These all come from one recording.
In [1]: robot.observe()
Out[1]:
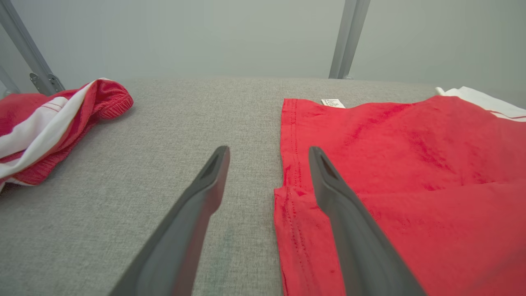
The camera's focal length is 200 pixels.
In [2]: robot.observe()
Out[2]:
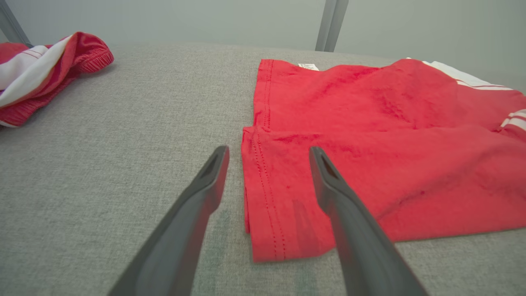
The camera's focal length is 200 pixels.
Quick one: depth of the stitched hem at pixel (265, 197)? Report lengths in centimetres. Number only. 13.2
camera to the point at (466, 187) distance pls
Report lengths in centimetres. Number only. 14.7
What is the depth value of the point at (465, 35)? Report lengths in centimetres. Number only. 60.0
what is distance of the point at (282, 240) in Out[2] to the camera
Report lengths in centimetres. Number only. 11.5
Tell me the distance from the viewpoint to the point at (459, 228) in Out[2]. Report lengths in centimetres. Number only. 13.1
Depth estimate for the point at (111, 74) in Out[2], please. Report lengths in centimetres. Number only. 23.9
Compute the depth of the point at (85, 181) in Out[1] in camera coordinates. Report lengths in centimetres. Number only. 17.0
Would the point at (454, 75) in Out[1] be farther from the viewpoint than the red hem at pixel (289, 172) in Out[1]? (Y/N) Y
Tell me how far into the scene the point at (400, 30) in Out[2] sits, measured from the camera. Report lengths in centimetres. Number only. 59.3
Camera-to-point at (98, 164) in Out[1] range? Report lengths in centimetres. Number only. 18.4
